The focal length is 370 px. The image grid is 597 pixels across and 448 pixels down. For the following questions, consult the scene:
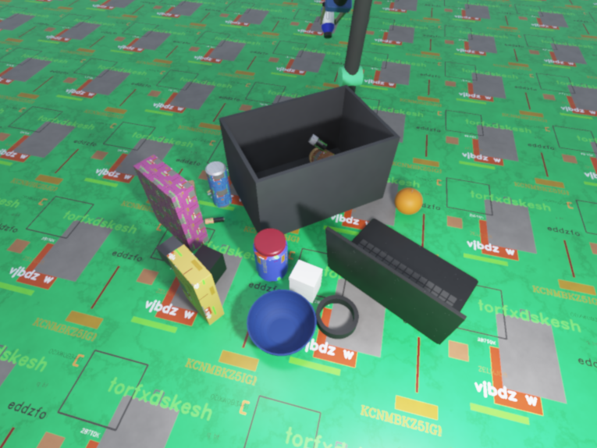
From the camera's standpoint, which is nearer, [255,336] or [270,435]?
[270,435]

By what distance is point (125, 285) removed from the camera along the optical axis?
0.88 metres

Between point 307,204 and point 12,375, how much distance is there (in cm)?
73.0

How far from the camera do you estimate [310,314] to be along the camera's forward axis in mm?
797

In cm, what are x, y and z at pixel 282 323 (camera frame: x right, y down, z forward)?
(-3.5, 22.3, 82.0)

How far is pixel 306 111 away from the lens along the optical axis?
1035 millimetres

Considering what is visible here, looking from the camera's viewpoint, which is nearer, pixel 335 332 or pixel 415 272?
pixel 335 332

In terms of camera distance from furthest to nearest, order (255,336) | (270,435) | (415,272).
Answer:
(415,272)
(255,336)
(270,435)

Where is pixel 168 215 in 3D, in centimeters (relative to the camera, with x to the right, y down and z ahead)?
(-31.7, -2.0, 88.6)

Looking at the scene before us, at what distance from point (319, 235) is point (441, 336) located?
0.39 metres

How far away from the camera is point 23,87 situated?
1.41m

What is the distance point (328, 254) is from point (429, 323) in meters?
0.26

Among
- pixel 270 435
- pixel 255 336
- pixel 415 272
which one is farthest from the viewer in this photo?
pixel 415 272

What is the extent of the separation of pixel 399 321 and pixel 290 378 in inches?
10.80

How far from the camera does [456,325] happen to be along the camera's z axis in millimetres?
667

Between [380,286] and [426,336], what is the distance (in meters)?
0.16

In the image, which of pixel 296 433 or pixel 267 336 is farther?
pixel 267 336

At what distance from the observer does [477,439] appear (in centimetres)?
68.8

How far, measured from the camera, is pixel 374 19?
6.022 ft

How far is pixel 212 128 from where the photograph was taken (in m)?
1.26

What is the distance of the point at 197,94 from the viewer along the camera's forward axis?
1392mm

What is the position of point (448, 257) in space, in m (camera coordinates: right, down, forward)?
(0.385, 0.085, 0.943)

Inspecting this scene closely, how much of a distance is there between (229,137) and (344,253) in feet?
1.30
